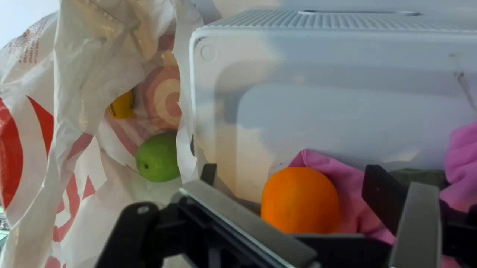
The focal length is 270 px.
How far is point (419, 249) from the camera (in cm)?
7.9
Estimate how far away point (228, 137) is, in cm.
25.7
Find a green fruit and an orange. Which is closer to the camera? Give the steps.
Green fruit: pixel (158, 157), depth ≈ 39.7 cm
Orange: pixel (300, 201), depth ≈ 20.0 cm
Compare the depths: 20.0 < 39.7
Closer to the camera: orange
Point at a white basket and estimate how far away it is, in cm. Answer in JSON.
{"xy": [316, 111], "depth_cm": 22.4}
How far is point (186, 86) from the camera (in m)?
0.247
